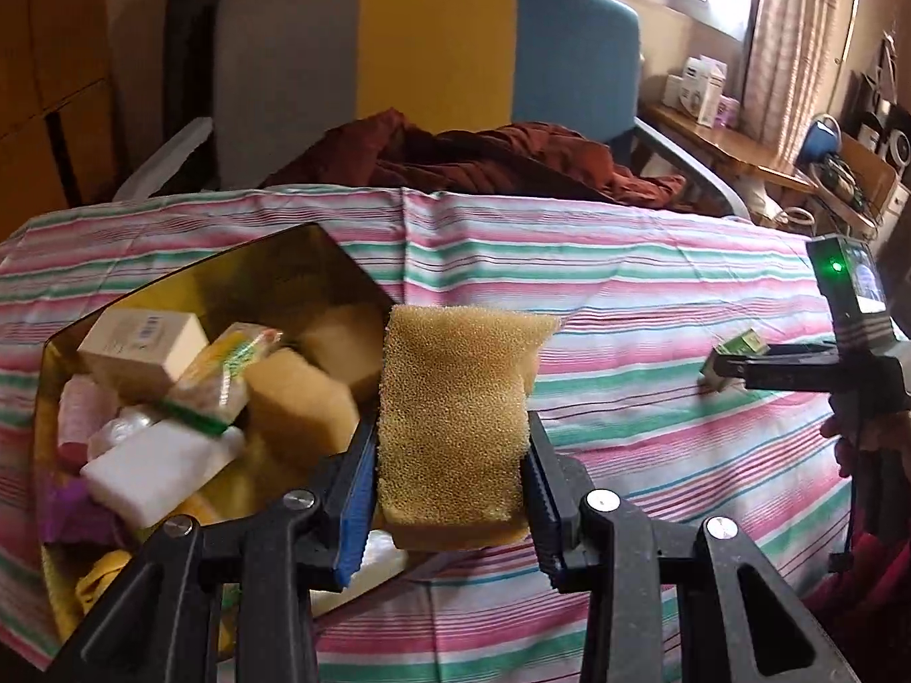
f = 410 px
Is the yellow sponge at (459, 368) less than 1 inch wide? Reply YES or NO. NO
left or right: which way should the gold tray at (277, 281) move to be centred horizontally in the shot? Right
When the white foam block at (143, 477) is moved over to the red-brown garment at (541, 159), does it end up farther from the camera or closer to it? Farther
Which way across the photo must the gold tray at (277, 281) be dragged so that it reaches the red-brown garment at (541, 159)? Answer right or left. Right
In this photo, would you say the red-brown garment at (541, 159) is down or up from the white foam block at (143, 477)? Up
